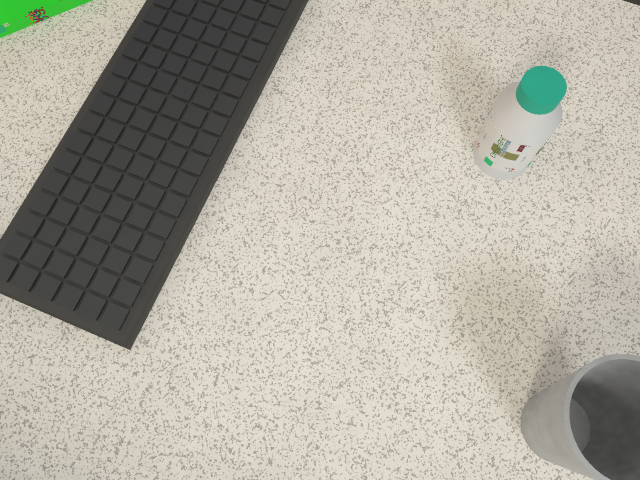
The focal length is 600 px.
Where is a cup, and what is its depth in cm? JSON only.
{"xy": [592, 420], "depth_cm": 42.5}
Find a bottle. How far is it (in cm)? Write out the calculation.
Position in the image: (520, 123)
Endpoints: (494, 104), (547, 139)
Size in the image = √((547 − 494)² + (139 − 104)²) = 64 px
Actual size ≈ 4.5 cm
Distance = focal length × actual size / size in the image = 600 × 4.5 / 64 = 42.2 cm
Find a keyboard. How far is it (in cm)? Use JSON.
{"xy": [141, 162], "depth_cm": 48.1}
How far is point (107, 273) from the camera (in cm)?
45.2
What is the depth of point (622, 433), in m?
0.388
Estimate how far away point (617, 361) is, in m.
0.342
